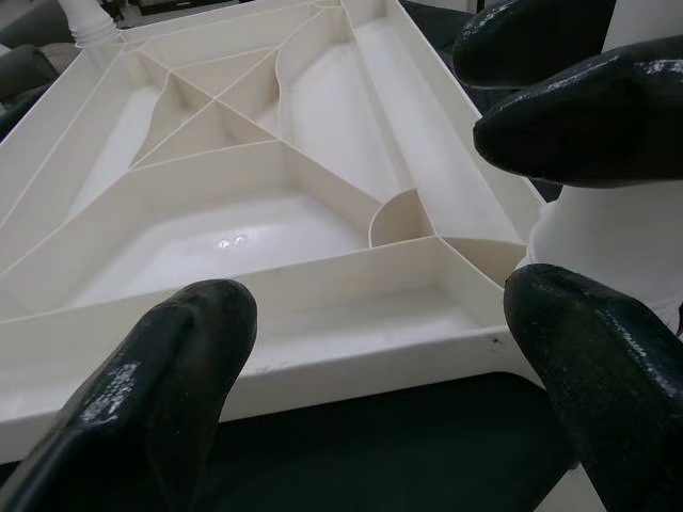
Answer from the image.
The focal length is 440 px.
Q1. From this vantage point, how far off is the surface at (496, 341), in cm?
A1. Roughly 14.0 cm from the viewpoint.

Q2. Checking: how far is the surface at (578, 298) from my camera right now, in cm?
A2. About 7.4 cm from the camera.

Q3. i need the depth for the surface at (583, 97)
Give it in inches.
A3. 2.9 in from the camera.

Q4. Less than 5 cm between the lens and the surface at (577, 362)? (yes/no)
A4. No.

